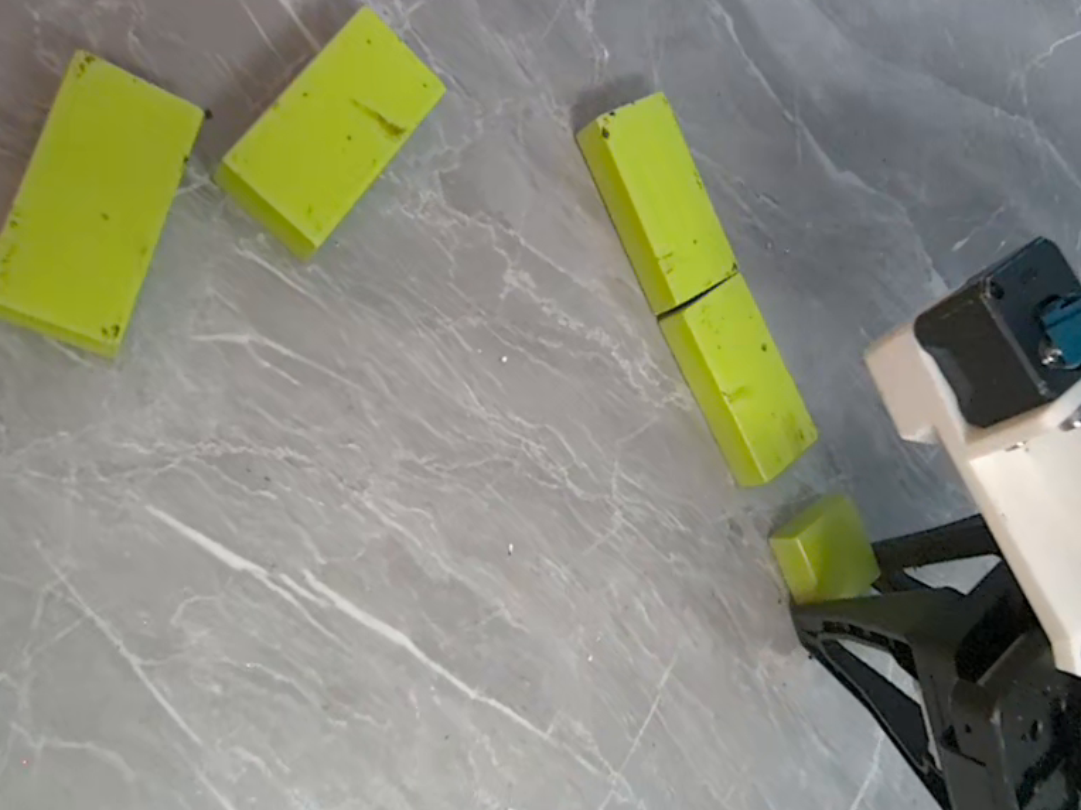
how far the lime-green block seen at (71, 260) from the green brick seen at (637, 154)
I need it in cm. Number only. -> 16.0
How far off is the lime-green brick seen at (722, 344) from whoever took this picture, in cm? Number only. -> 30.6
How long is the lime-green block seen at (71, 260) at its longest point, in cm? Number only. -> 6.0
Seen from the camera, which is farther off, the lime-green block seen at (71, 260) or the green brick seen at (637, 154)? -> green brick
